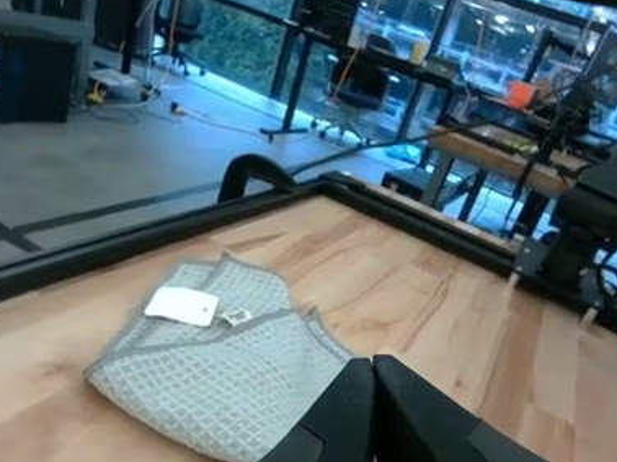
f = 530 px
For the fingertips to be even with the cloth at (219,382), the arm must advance 18.9 centimetres.
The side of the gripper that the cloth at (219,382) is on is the left.
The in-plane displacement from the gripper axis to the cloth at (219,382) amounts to 7.3 centimetres left and 11.0 centimetres down.
